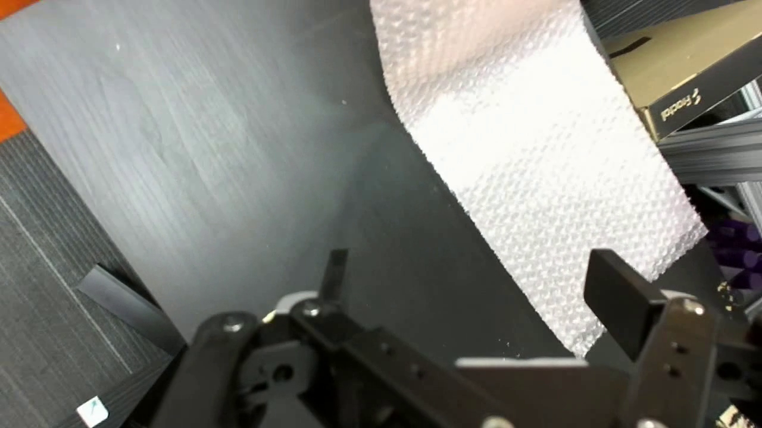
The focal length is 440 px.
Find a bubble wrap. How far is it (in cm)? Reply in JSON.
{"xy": [536, 172], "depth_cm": 43.4}
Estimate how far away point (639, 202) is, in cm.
45.0
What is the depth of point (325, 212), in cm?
40.7
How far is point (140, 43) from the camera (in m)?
0.371
